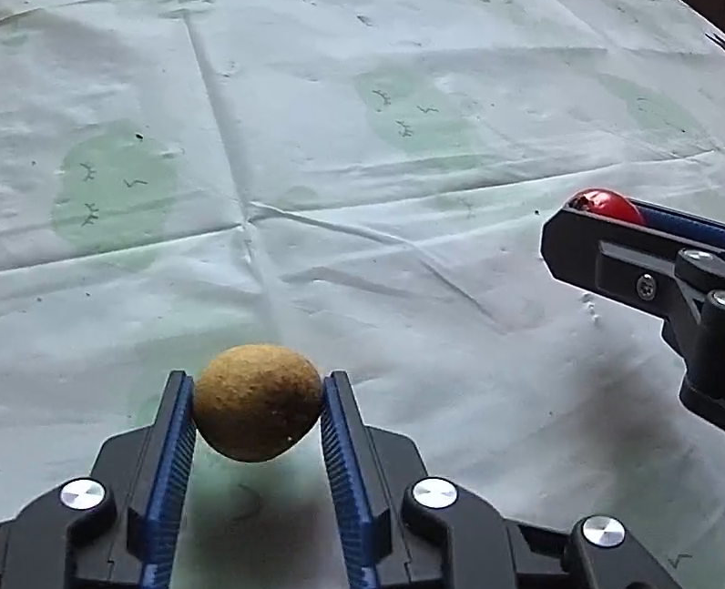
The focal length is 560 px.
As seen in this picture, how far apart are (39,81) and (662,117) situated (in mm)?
318

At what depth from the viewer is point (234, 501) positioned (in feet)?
0.404

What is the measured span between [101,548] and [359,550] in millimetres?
37

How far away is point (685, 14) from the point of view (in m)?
0.408

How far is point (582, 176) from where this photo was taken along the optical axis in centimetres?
21.9

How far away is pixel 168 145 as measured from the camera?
19.1cm

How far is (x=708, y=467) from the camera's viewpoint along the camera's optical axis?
145 mm

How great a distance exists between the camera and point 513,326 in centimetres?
16.7

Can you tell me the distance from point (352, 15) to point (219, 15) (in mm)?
71

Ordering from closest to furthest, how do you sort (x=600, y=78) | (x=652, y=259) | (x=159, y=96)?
(x=652, y=259), (x=159, y=96), (x=600, y=78)

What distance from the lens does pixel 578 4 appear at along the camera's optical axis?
0.349 m

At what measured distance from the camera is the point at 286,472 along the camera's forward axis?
130mm

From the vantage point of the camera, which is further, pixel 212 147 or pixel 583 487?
pixel 212 147

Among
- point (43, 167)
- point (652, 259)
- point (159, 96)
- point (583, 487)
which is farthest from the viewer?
point (159, 96)

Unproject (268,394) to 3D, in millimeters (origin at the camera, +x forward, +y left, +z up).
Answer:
(110, 18, -20)

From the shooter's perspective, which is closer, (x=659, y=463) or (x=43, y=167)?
(x=659, y=463)

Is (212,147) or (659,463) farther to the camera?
(212,147)

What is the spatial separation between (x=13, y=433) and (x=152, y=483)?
0.231ft

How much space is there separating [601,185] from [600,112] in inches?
2.47

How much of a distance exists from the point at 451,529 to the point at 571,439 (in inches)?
3.39

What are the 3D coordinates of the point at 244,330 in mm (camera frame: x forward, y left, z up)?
(151, 32, -10)

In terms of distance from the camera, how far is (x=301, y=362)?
0.382 feet

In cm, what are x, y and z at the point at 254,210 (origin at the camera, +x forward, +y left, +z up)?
(17.8, 3.5, 2.7)
